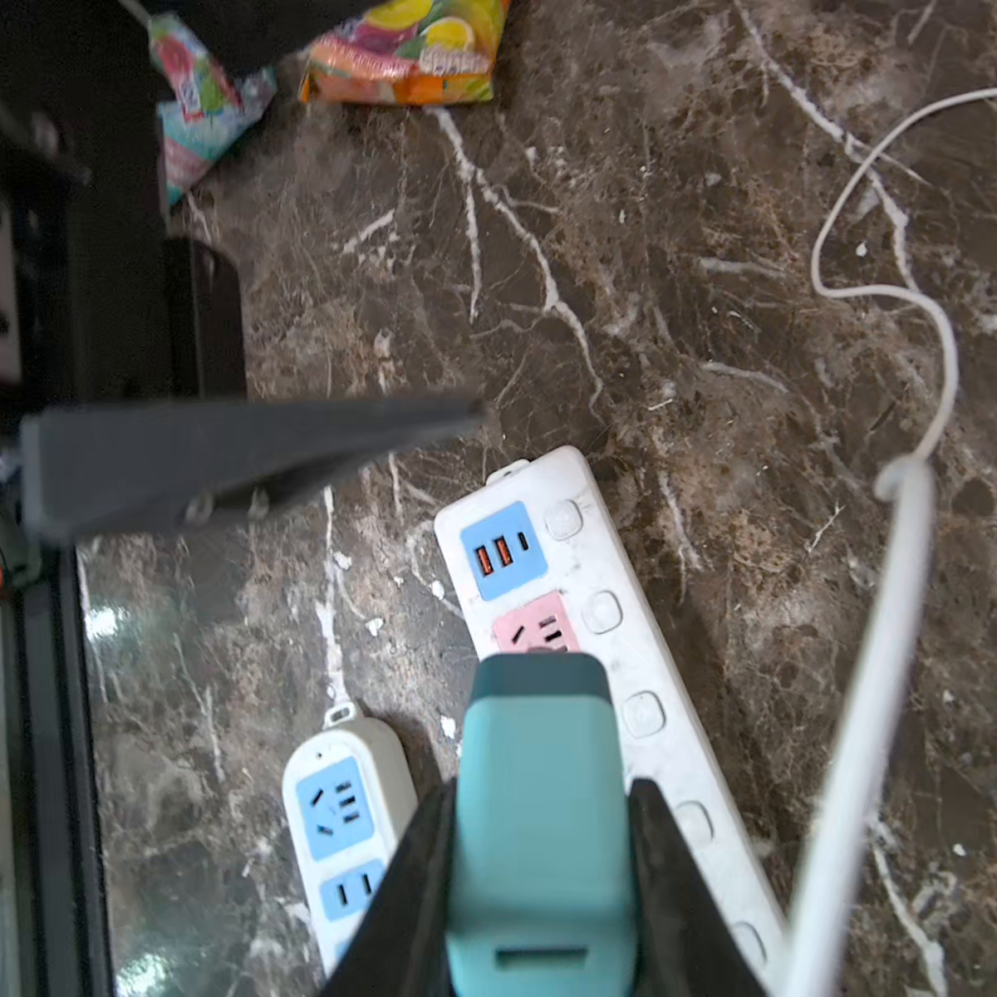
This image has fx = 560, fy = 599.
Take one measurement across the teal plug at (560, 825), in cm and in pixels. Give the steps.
Physical size ≈ 2.5 cm
Opposite edges: (455, 825), (628, 825)
Apparent size = 628 − 455 = 173 px
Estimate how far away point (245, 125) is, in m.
0.372
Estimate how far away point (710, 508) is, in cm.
26.8
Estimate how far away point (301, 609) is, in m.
0.309
